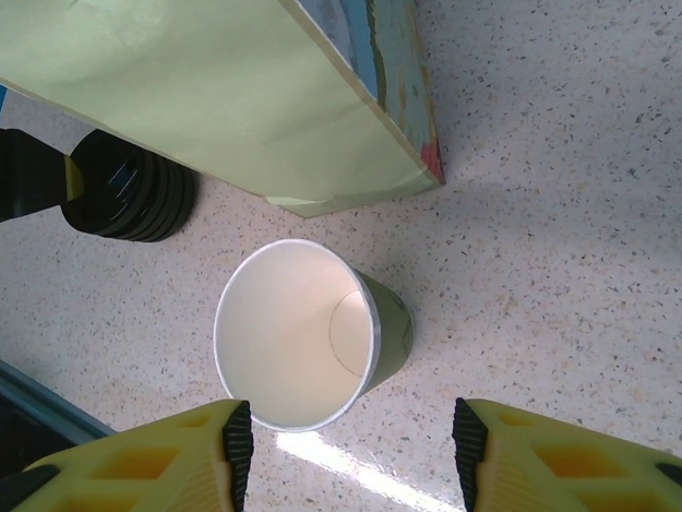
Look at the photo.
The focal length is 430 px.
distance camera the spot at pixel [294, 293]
25.6 cm

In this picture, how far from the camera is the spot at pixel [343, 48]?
15.4 cm

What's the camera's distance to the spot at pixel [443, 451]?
26.2 cm

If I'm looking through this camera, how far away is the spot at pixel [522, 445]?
6.7 cm

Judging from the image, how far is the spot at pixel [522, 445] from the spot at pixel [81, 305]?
47.1 cm

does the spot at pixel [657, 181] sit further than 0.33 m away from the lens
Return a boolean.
false

